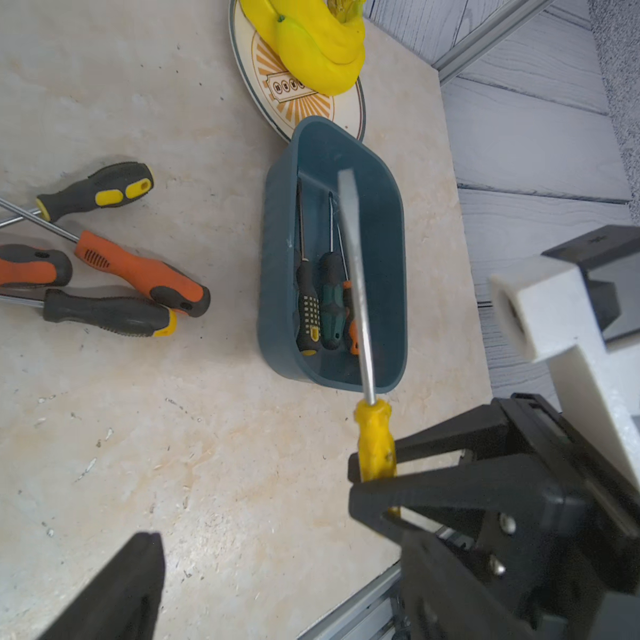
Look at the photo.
If the yellow screwdriver at (372, 409) were perfectly sharp in this shot, would any blur on the black-handled screwdriver at (308, 312) come from it being in front of the focus or behind the focus?
Behind the focus.

In a re-render with exponential distance fog, which would show weaker contrast, the yellow screwdriver at (372, 409) or the black-handled screwdriver at (308, 312)?
The black-handled screwdriver.

